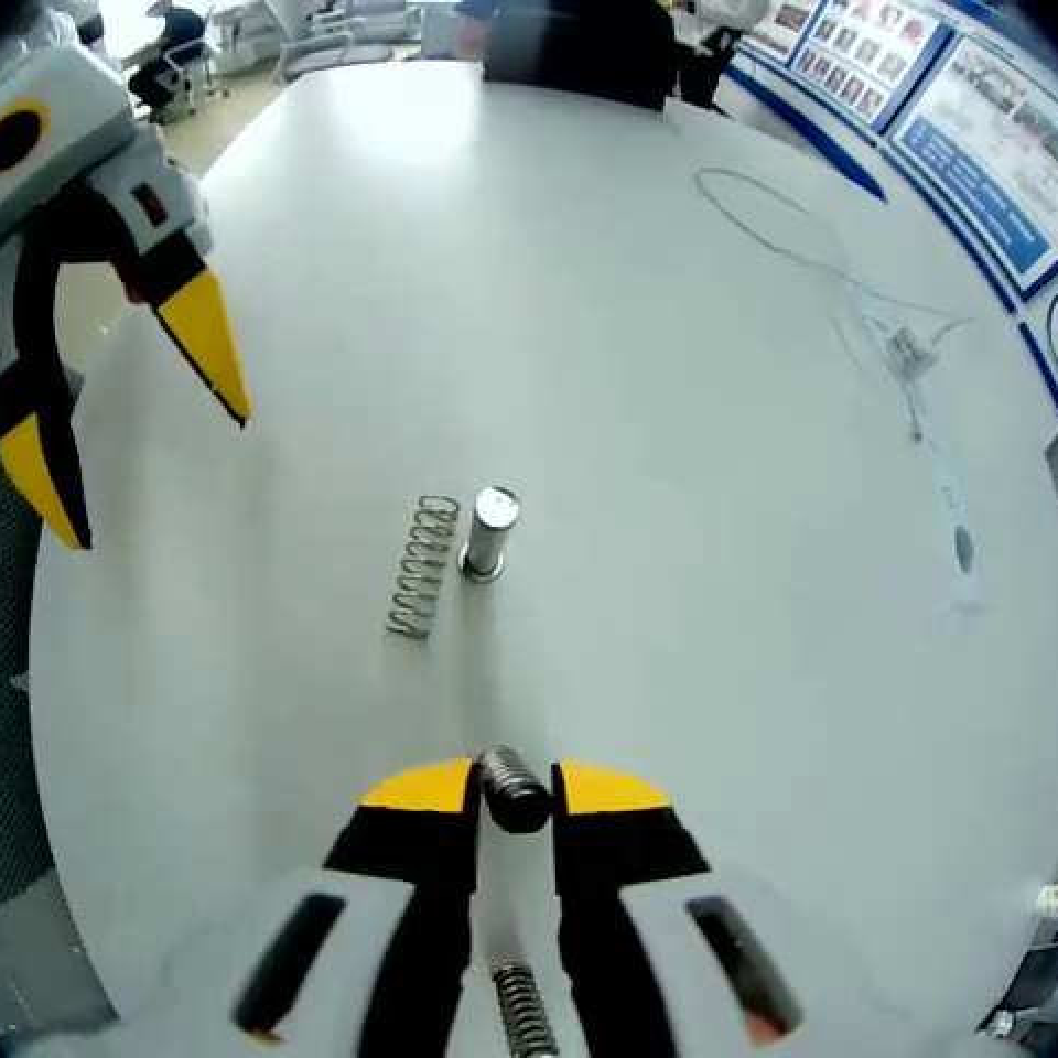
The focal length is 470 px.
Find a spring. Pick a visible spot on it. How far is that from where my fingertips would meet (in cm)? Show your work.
Where the fingertips would meet: at (531, 756), depth ≈ 12.5 cm
Spring: at (433, 523), depth ≈ 17.3 cm
Ahead = object depth - fingertip depth = 17.3 - 12.5 = 4.8 cm
Right of the fingertips ≈ -3.6 cm
Down from the fingertips ≈ -7.0 cm
Total distance = √(ahead² + right² + down²) = √(4.8² + (-3.6)² + (-7.0)²) = 9.2 cm
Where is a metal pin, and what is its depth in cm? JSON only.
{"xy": [497, 505], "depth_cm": 11.9}
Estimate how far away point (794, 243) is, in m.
0.302
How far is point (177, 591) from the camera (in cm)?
14.9
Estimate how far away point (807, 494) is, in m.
0.212
